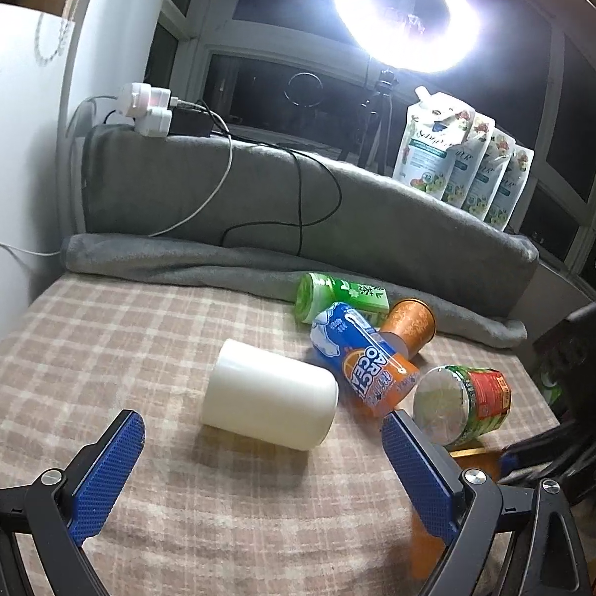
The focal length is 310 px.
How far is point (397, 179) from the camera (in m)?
0.52
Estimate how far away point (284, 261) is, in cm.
43.8
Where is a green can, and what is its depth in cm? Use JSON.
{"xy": [317, 293], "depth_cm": 37.1}
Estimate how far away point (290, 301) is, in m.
0.44
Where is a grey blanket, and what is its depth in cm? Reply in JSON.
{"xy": [262, 273], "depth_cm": 42.6}
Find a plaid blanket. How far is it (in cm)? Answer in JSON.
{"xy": [220, 522], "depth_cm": 18.8}
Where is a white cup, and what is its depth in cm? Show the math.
Location: (262, 394)
Endpoints: (209, 379), (334, 415)
Size in the image = √((334 - 209)² + (415 - 379)²) = 130 px
Physical size ≈ 9.8 cm
Distance from the camera = focal length × physical size / size in the image = 310 × 9.8 / 130 = 23.4 cm
